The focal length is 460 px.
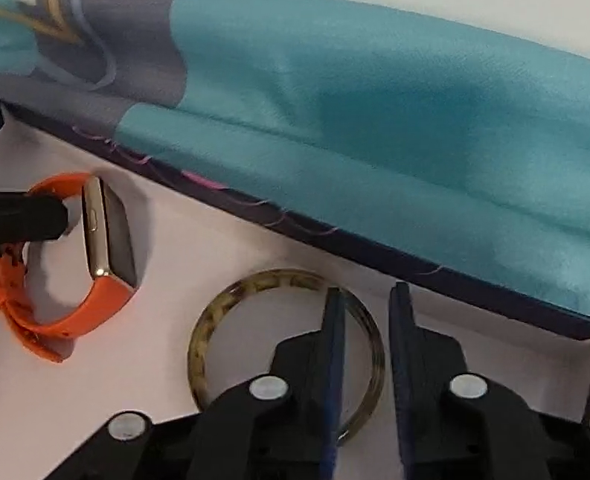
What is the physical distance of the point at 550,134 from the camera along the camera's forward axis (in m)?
0.16

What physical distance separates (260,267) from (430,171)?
95mm

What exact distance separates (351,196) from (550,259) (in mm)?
77

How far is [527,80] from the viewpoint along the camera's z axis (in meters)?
0.15

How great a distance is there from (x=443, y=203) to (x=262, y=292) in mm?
74

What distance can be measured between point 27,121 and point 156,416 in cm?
16.3

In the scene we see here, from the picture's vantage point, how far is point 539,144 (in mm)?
167

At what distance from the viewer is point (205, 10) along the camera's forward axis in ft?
0.66

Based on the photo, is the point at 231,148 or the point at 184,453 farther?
the point at 231,148

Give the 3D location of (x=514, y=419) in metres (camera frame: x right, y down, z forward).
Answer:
(0.035, 0.031, 0.066)

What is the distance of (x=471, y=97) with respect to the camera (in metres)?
0.17

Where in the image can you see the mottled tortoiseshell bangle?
(242, 306)

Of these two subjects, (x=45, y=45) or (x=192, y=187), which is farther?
(x=45, y=45)

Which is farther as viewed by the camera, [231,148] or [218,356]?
[231,148]

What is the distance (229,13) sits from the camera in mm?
197

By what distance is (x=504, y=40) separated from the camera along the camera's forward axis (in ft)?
0.51

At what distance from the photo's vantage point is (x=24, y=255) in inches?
7.19

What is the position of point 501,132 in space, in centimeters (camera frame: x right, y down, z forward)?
(8.5, -4.4, 17.2)
